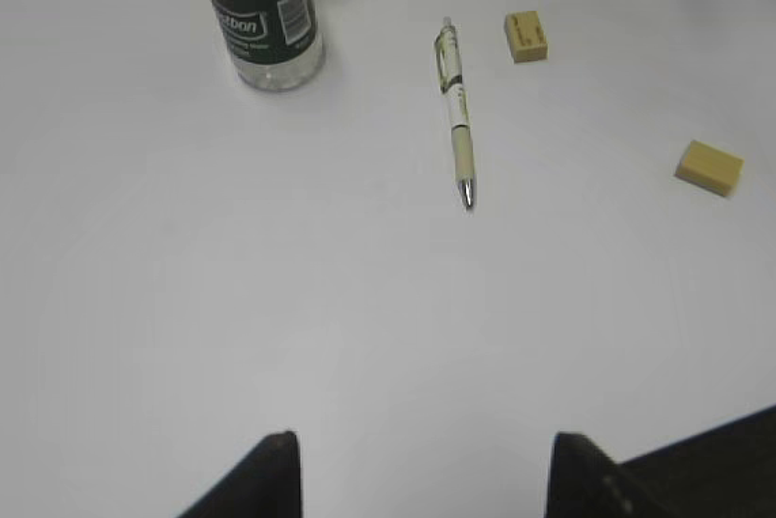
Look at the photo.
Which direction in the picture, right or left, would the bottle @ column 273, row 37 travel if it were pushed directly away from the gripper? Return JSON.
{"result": "left"}
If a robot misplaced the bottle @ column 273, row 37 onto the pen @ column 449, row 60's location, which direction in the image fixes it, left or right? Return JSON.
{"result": "left"}
